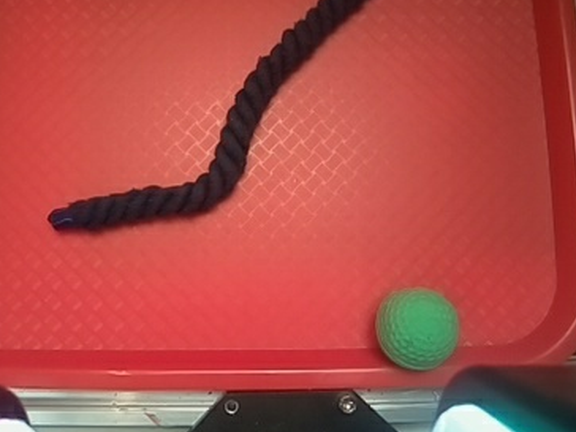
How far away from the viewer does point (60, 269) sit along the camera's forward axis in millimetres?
283

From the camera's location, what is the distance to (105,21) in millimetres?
303

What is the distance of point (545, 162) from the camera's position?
32.4cm

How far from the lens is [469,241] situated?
0.31 metres

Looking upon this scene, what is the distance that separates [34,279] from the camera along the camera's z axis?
0.28 m

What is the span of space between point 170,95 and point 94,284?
11.8cm

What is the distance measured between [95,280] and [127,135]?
0.09m

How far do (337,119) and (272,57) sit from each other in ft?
0.17

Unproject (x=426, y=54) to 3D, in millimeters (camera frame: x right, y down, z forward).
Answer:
(83, -96, 322)

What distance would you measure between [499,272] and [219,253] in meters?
0.16

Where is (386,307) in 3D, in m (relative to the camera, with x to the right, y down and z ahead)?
(0.052, 0.048, 0.283)

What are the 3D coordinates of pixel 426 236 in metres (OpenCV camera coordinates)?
(0.079, 0.012, 0.309)

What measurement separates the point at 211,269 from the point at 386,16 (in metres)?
0.18

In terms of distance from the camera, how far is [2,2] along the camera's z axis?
0.30 m

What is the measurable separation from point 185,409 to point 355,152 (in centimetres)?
17.6

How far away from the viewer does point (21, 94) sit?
0.29 metres

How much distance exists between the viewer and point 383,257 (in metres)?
0.30

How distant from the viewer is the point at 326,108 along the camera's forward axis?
311 mm
